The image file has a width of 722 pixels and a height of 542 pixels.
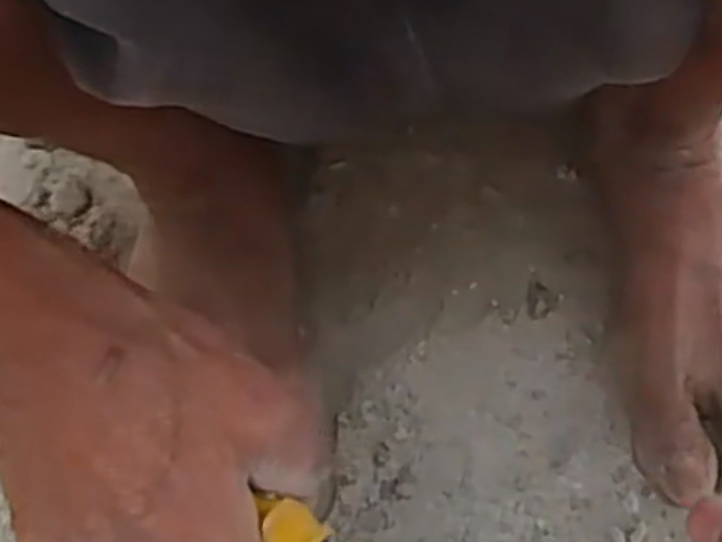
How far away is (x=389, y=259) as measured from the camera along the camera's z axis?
19.41 inches

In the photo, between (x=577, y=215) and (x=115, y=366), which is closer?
(x=115, y=366)

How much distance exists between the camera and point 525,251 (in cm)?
48.6

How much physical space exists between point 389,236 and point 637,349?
142 millimetres

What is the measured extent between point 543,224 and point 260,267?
143 millimetres

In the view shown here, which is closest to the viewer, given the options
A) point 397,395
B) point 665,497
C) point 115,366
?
point 115,366

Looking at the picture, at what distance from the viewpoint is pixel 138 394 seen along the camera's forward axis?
0.292 m

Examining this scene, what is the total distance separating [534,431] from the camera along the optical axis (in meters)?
0.433

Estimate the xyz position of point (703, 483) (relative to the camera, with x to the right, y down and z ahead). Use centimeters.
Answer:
(14.4, 9.0, 39.2)

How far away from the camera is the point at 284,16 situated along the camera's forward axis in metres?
0.321

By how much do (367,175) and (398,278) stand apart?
2.56 inches

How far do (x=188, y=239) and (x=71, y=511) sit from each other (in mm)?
167

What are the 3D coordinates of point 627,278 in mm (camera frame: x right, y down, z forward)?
(120, 3, 434)

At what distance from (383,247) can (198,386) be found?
0.215 meters

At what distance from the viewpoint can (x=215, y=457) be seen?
0.289 m

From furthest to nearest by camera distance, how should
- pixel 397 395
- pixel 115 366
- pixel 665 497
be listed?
pixel 397 395
pixel 665 497
pixel 115 366

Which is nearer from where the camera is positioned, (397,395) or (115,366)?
(115,366)

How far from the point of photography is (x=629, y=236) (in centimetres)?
43.3

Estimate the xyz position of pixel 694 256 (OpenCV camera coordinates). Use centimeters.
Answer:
(14.4, -0.7, 41.0)

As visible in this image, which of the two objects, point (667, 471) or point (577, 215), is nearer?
point (667, 471)

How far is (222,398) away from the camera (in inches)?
11.58

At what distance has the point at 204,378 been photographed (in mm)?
296

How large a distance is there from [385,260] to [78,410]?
0.226m
